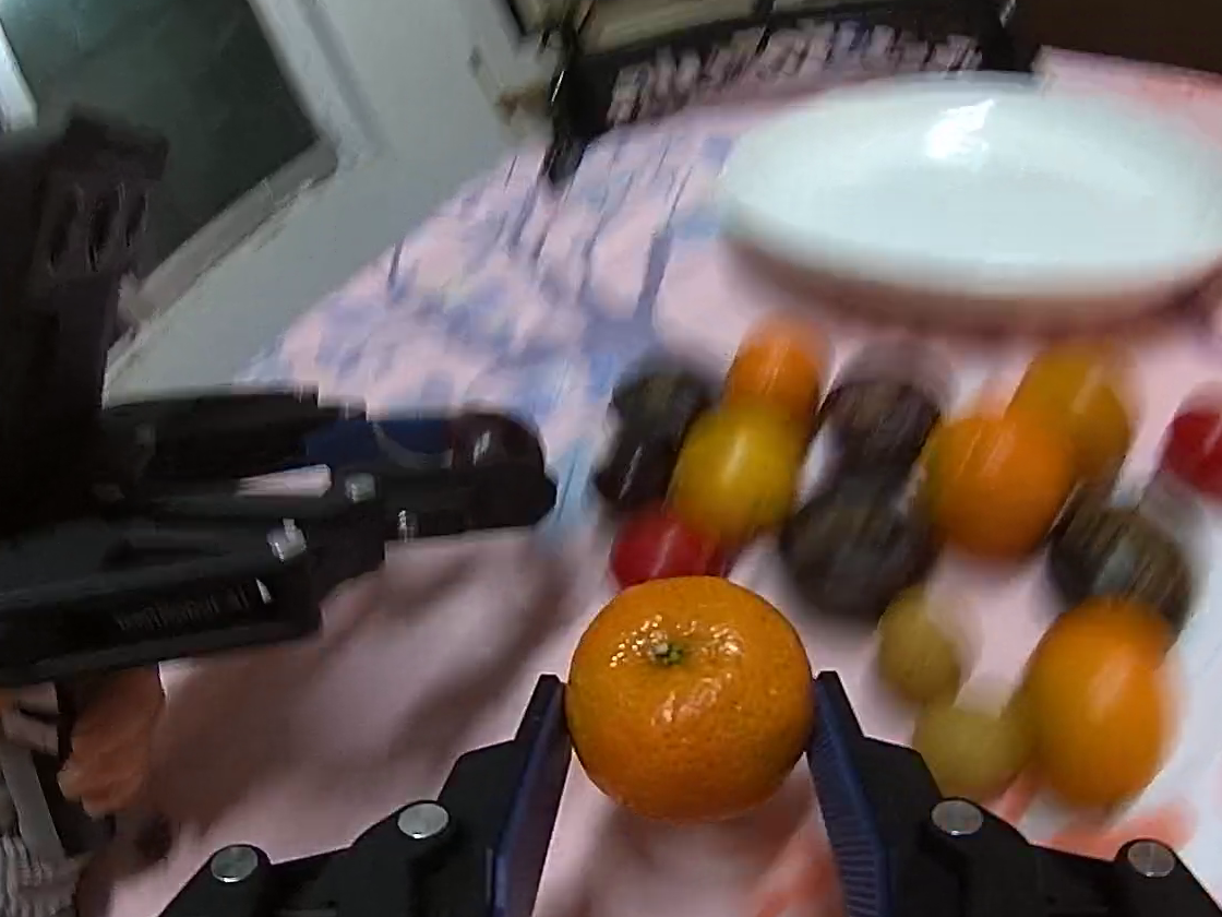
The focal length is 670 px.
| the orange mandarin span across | 3.9 centimetres |
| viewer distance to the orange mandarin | 9.5 centimetres |
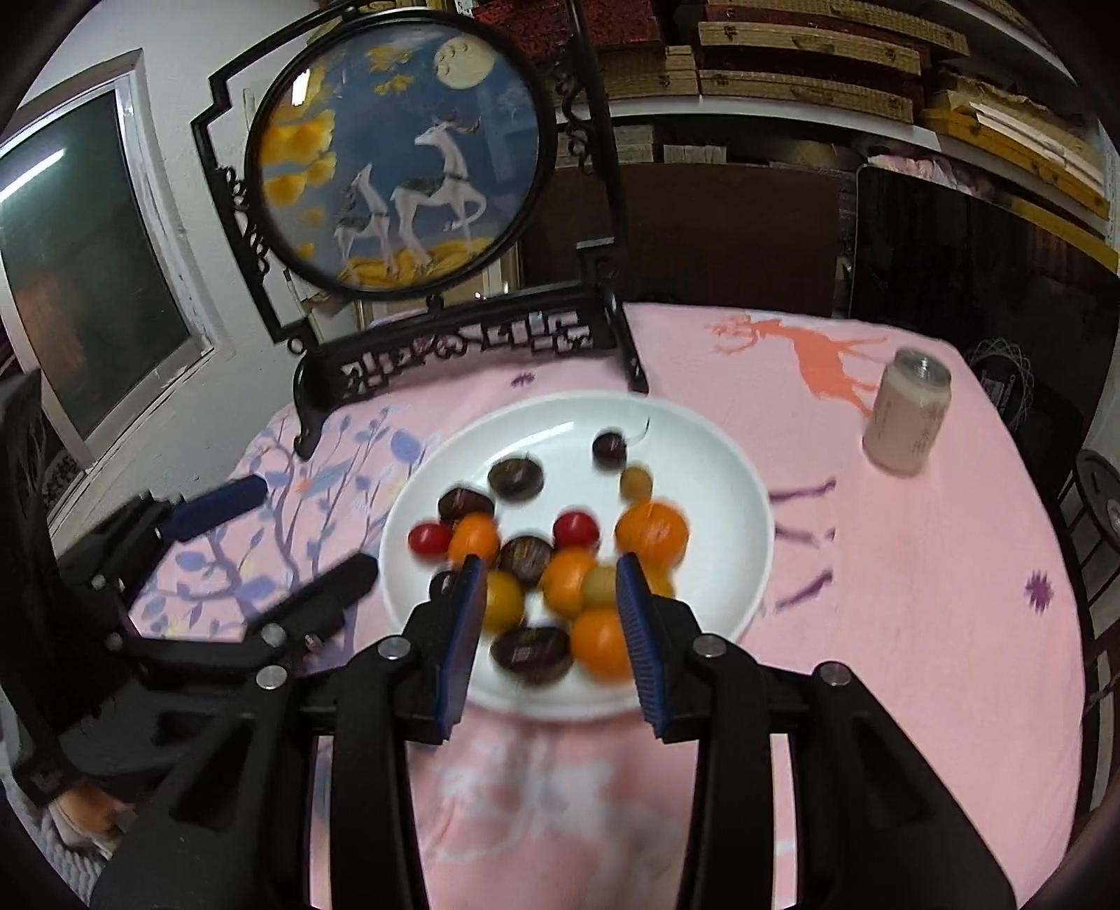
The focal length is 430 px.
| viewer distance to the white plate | 29.2 centimetres |
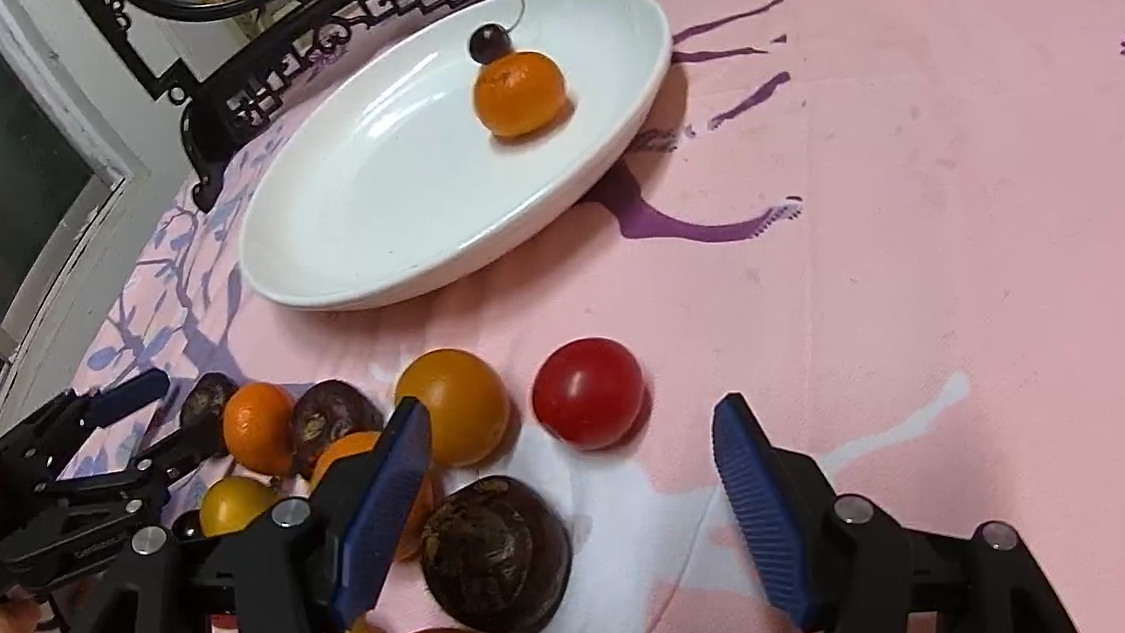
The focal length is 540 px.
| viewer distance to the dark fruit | 11.7 centimetres |
